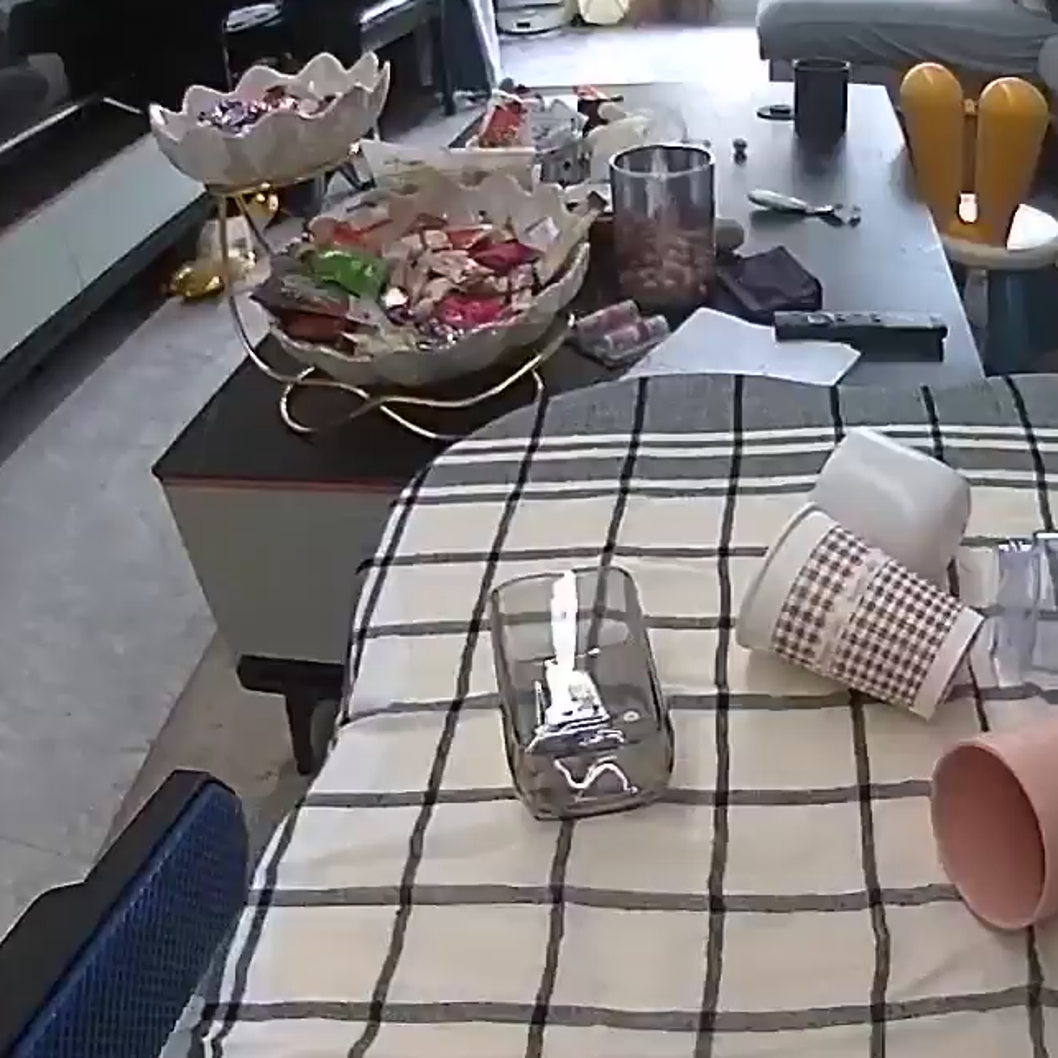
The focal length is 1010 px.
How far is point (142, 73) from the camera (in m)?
2.107
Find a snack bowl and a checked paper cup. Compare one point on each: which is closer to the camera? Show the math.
Snack bowl: pixel (333, 106), depth: about 65.1 cm
Checked paper cup: pixel (836, 604), depth: about 41.4 cm
Depths: 41.4 < 65.1
Closer to the camera: checked paper cup
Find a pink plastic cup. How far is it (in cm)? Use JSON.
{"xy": [991, 812], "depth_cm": 35.6}
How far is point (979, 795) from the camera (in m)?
0.358
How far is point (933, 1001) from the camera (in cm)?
31.8
